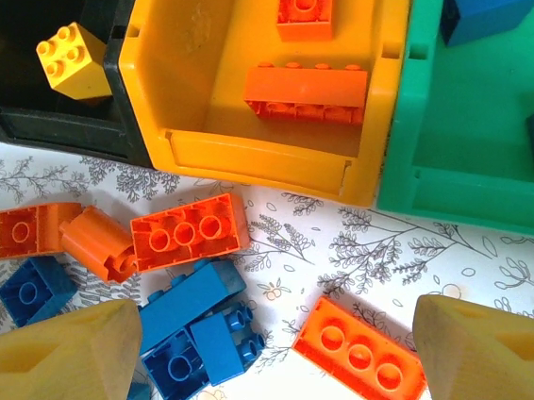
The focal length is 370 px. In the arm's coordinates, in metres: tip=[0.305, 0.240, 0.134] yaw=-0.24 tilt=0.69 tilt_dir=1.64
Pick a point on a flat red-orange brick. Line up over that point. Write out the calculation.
Flat red-orange brick: pixel (359, 355)
Spot straight below the gripper: (327, 281)
Error right in the picture: about 0.016 m
Error up in the picture: about -0.036 m
Picture right, in the arm's axes = (cos(yaw), sin(yaw)) = (cos(-0.24), sin(-0.24)) = (0.971, -0.238)
Picture up, in the arm's axes = (-sin(yaw), cos(yaw)) = (0.238, 0.971)
Move = error right * picture right + error up * picture up = 0.016 * (0.971, -0.238) + (-0.036) * (0.238, 0.971) = (0.007, -0.039) m
Goal = tip + move = (0.305, 0.240) + (0.007, -0.039) = (0.312, 0.201) m
Length of the move = sqrt(0.007^2 + (-0.039)^2) = 0.040 m
Lined up before the move (within 0.02 m)? 0.040 >= 0.02, so no
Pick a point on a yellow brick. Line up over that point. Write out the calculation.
Yellow brick: pixel (73, 61)
Spot straight below the gripper: (327, 281)
Error right in the picture: about -0.140 m
Error up in the picture: about 0.129 m
Picture right, in the arm's axes = (cos(yaw), sin(yaw)) = (cos(-0.24), sin(-0.24)) = (0.971, -0.238)
Picture up, in the arm's axes = (-sin(yaw), cos(yaw)) = (0.238, 0.971)
Move = error right * picture right + error up * picture up = -0.140 * (0.971, -0.238) + 0.129 * (0.238, 0.971) = (-0.105, 0.159) m
Goal = tip + move = (0.305, 0.240) + (-0.105, 0.159) = (0.200, 0.399) m
Length of the move = sqrt((-0.105)^2 + 0.159^2) = 0.191 m
Lined up before the move (within 0.02 m)? 0.191 >= 0.02, so no
